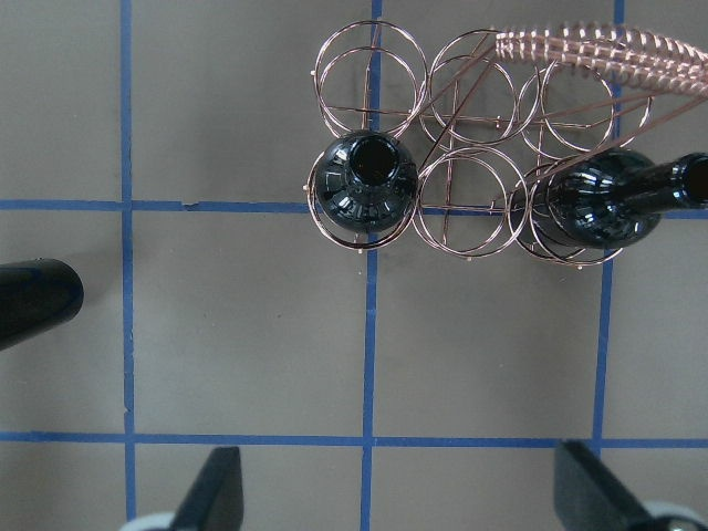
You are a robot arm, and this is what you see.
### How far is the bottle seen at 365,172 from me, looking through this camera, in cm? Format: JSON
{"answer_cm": 25.4}

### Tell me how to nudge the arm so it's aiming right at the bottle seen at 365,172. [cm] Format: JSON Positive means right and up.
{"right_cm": -0.8, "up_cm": 9.6}

